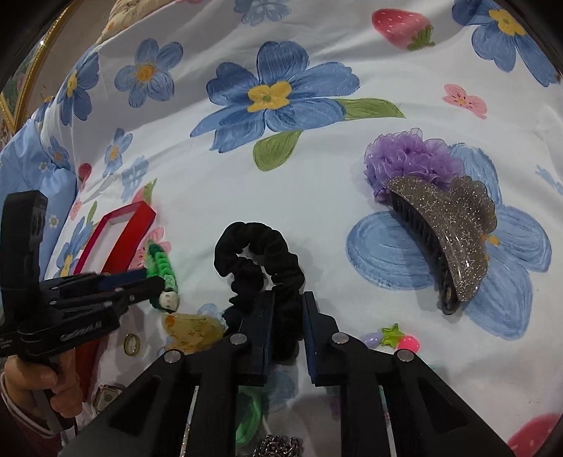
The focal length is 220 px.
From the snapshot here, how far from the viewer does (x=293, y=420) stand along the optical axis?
9.0cm

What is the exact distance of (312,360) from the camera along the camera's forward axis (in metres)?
0.07

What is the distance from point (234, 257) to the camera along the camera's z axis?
13.6 cm

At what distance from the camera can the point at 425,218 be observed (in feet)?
0.34

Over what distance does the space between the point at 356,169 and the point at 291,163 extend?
6.4cm

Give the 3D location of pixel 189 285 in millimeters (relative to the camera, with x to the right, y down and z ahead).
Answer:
(-79, 37, 164)

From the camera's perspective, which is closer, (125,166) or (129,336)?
(129,336)

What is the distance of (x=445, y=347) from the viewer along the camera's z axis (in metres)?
0.08

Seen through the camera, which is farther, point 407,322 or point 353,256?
point 353,256

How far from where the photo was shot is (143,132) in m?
0.37

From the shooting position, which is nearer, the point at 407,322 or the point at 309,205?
the point at 407,322

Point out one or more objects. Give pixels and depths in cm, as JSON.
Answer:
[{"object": "black scrunchie", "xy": [260, 252], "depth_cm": 13.7}, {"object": "purple ruffled scrunchie", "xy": [407, 158], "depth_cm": 13.1}]

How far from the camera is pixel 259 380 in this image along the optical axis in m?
0.06

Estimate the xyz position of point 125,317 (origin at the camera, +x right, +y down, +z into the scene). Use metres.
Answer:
(-0.170, 0.081, 0.172)

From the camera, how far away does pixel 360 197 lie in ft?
0.52

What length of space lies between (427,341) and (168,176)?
352 mm

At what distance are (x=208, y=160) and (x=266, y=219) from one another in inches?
5.91

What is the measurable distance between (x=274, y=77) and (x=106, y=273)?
0.39 m
